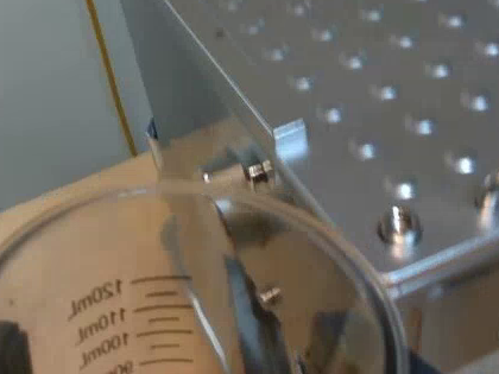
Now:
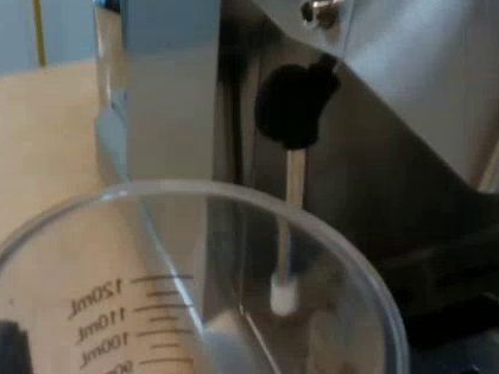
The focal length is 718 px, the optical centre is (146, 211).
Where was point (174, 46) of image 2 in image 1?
hidden
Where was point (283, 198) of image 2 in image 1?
hidden
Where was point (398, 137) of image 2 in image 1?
hidden
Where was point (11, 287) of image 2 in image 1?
moved
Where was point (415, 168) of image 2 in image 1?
hidden
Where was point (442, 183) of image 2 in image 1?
hidden
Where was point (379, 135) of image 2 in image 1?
hidden
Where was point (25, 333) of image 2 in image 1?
moved
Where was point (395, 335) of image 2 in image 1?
on the gripper
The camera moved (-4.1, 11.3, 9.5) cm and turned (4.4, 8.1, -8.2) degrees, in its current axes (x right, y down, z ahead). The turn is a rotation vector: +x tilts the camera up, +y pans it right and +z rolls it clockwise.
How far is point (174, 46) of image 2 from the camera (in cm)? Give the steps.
Match in image 1: hidden, so can't triangulate
Depth ≈ 30.0 cm
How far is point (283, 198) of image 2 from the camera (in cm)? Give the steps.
Match in image 1: hidden, so can't triangulate
Depth ≈ 28.0 cm
